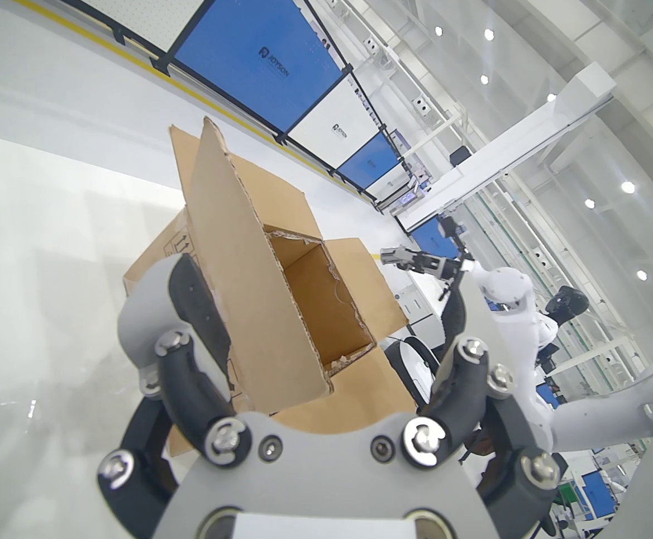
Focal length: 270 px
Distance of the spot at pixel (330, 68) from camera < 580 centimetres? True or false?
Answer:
True
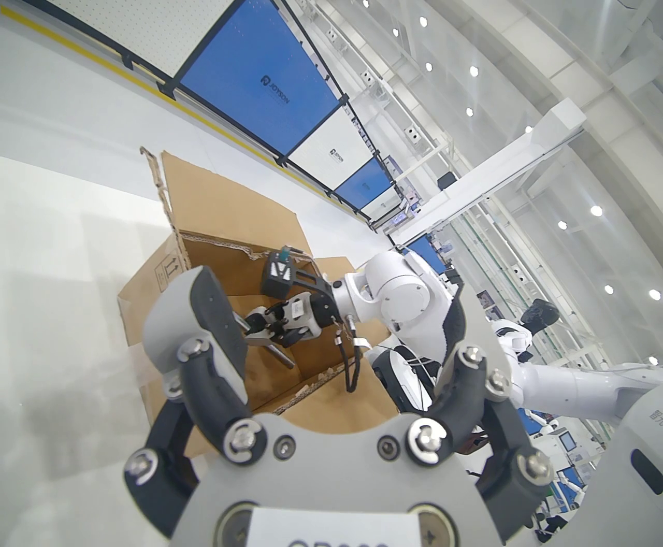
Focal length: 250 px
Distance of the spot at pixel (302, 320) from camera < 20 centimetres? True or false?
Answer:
False
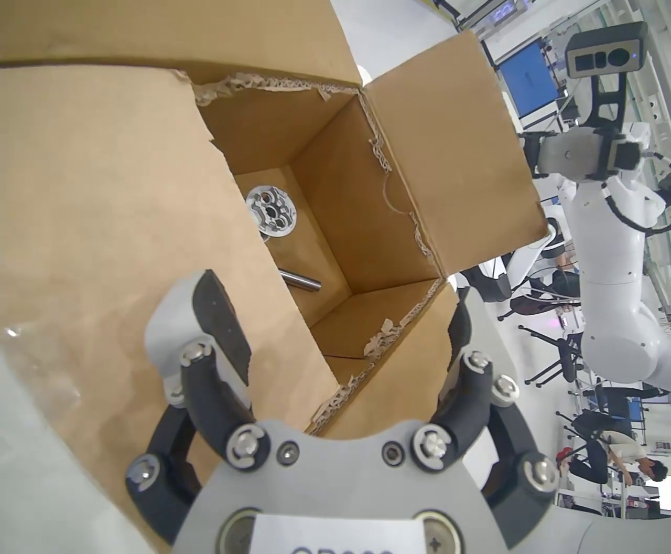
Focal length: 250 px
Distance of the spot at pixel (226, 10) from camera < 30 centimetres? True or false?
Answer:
True
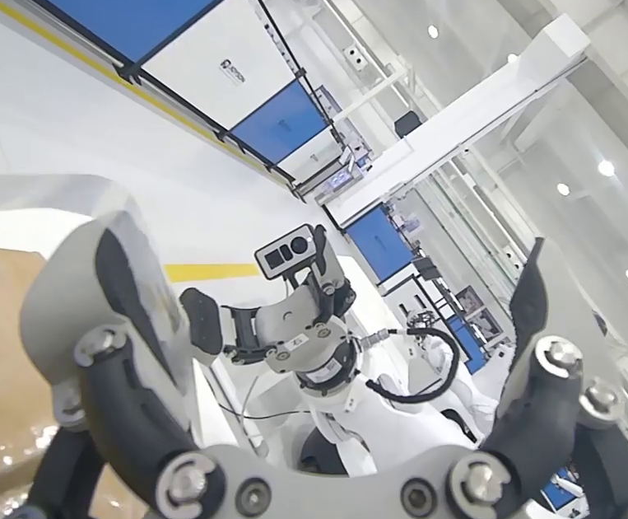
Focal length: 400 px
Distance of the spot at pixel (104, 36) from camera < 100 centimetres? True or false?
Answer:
False
